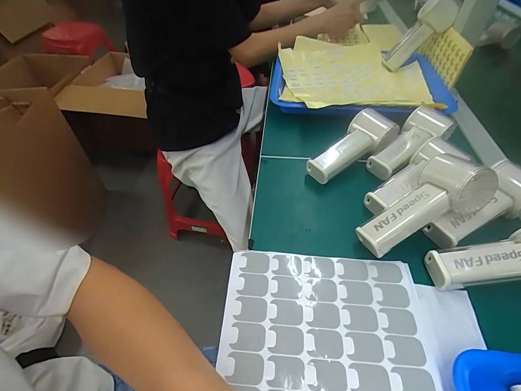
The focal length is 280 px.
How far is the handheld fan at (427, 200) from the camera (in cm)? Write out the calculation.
Edge pixels: (357, 236), (494, 171)
True size ≈ 17.4 cm
Apparent size = √((494 − 357)² + (236 − 171)²) = 152 px
Distance from the camera = focal length × true size ÷ apparent size = 280 × 17.4 ÷ 152 = 32.1 cm
